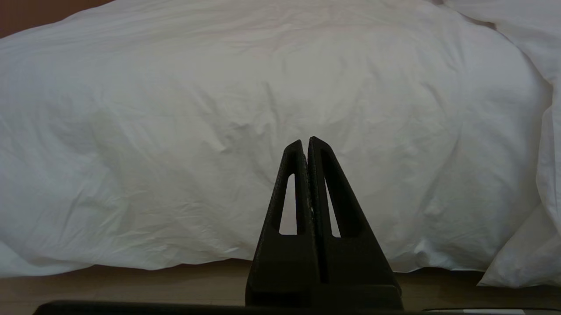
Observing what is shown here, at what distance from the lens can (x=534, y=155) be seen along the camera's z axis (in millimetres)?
461

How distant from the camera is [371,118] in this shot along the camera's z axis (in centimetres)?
47.7

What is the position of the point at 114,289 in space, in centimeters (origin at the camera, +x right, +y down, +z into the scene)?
(-47.5, 36.7, 80.6)

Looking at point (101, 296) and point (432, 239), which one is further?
point (101, 296)

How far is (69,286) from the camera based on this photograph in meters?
0.822

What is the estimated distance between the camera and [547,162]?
0.424 metres

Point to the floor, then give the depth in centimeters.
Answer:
(131, 284), 81.5 centimeters

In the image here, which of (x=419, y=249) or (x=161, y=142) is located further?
(x=419, y=249)

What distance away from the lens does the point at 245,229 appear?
547 millimetres

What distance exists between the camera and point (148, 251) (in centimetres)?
59.1

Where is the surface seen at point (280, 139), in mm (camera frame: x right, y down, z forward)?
(-2, -37, 487)

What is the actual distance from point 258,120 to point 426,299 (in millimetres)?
654

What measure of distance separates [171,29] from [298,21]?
0.305m

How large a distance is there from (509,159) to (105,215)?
725 mm

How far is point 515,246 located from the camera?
50.0 cm

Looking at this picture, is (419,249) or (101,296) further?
(101,296)

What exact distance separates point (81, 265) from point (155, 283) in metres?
0.258

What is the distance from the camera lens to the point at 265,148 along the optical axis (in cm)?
49.2
